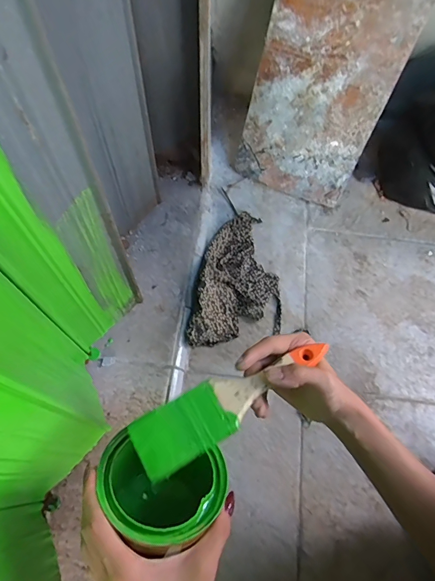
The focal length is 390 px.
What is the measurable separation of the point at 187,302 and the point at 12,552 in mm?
378

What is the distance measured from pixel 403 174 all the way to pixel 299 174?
0.183 m

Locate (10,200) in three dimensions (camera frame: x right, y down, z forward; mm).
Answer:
(-154, -67, 289)

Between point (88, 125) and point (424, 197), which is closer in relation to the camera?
point (88, 125)

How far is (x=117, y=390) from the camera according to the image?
0.563 m

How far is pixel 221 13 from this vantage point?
70.4 cm

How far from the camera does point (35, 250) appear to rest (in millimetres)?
343

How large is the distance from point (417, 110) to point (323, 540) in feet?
2.284

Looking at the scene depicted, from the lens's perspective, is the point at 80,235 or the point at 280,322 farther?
the point at 280,322

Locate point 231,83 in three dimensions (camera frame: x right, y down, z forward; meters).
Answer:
(0.030, -0.433, 0.812)

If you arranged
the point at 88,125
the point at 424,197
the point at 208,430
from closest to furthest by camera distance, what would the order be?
1. the point at 208,430
2. the point at 88,125
3. the point at 424,197

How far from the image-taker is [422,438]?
1.892 feet

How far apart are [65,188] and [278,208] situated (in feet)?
1.594

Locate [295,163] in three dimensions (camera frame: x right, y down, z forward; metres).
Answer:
(0.147, -0.239, 0.728)

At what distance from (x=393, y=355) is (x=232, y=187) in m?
0.420

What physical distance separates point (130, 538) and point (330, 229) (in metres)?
0.599

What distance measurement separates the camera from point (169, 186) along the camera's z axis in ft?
2.403

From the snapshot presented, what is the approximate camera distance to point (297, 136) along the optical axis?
0.702 metres

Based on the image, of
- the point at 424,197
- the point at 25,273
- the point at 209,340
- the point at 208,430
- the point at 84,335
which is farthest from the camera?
the point at 424,197

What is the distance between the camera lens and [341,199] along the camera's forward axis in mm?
743

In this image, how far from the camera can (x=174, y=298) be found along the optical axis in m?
0.630

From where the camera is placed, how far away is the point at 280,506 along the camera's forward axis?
53.0cm
